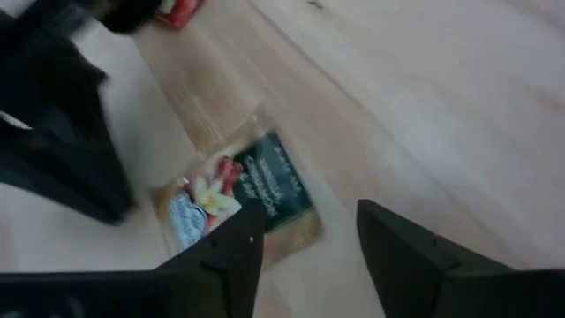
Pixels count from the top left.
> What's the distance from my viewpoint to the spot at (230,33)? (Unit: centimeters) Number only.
17.3
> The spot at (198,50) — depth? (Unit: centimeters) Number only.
17.8
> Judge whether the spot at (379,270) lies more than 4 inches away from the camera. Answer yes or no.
no
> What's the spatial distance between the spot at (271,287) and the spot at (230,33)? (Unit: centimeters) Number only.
14.4
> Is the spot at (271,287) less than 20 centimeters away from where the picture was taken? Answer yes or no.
yes
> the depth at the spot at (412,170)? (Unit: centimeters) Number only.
11.7
